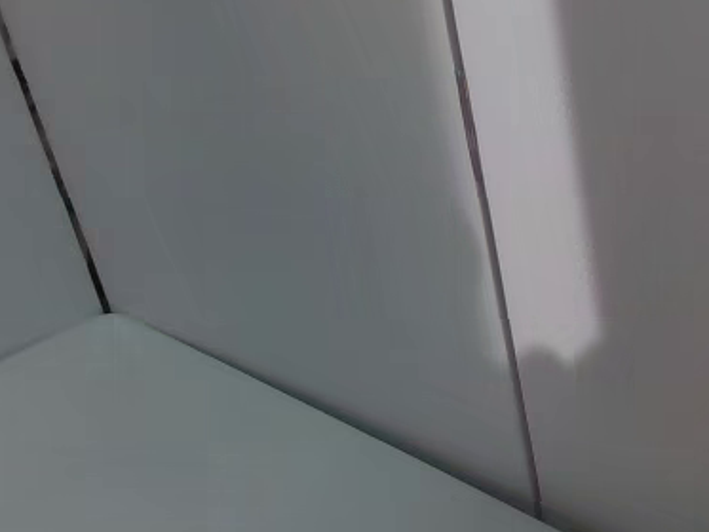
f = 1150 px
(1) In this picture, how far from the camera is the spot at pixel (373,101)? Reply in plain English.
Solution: 494 mm, roughly.
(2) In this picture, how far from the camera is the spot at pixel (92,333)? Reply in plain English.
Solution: 806 mm, roughly.
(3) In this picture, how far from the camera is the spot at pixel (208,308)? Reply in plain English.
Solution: 716 mm, roughly.
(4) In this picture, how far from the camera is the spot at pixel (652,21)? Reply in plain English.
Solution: 360 mm, roughly.
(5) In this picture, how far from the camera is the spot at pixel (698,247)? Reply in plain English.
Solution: 385 mm, roughly.
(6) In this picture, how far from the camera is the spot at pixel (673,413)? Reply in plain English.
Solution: 431 mm, roughly.
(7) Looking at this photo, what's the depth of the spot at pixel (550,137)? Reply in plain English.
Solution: Estimated at 419 mm.
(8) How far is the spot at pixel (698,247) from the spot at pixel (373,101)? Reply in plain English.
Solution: Just about 167 mm.
